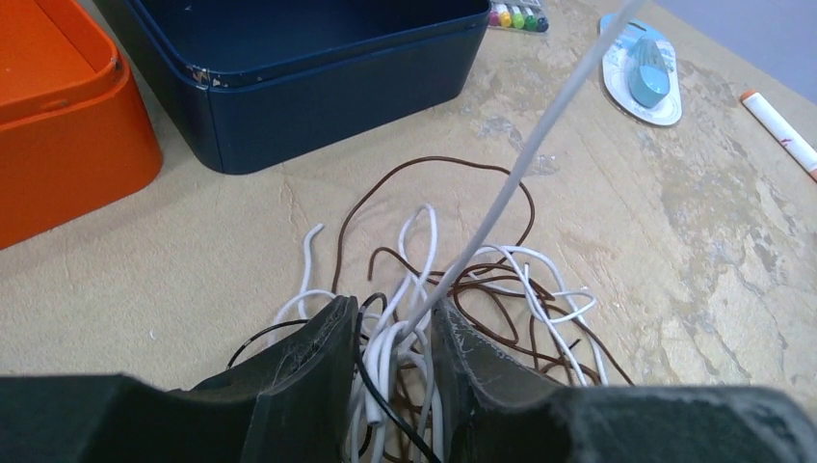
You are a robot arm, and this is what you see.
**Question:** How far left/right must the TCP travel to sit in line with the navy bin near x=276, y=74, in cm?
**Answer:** About 5.1 cm to the left.

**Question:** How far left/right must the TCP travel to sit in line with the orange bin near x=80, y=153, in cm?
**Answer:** About 12.1 cm to the left.

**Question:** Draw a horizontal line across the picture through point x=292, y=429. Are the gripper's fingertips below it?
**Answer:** No.

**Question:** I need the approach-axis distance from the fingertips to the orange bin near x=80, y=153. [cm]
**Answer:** It's 4.8 cm.

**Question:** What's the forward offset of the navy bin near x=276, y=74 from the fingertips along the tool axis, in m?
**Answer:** Approximately 0.086 m.

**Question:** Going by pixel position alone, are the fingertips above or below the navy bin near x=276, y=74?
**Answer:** In the picture, the fingertips are below the navy bin near x=276, y=74.

